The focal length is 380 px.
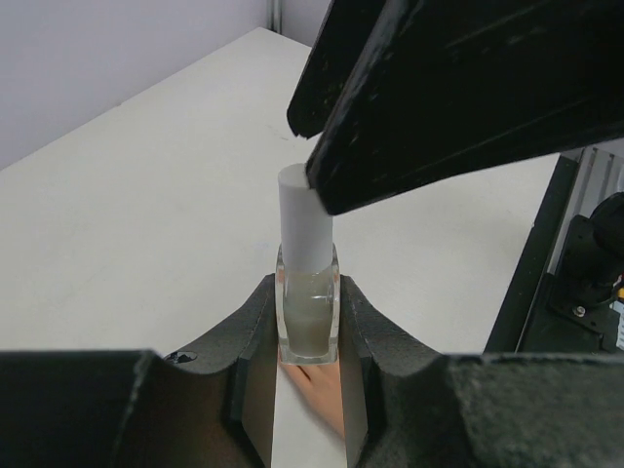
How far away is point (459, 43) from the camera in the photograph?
0.068 m

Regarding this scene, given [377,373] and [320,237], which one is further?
[320,237]

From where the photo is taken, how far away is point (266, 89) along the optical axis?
736 mm

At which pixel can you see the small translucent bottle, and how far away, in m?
(308, 304), 0.116 m

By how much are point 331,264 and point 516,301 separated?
467mm

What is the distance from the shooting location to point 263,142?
64.3 cm

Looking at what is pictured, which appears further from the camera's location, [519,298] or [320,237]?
[519,298]

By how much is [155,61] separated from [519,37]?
773 millimetres

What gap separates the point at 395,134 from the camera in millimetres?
76

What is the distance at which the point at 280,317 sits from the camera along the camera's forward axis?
0.120 m

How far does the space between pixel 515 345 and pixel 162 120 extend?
0.639m

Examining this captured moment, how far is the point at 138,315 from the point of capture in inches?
17.59

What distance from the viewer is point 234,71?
763mm

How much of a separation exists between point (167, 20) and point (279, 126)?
11.10 inches

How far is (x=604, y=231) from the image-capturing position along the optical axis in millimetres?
448

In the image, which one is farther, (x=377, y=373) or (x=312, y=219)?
(x=312, y=219)

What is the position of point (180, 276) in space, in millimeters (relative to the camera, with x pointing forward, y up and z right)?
(481, -46, -168)

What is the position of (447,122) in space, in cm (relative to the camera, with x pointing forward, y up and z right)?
(7.4, 2.3, 2.6)
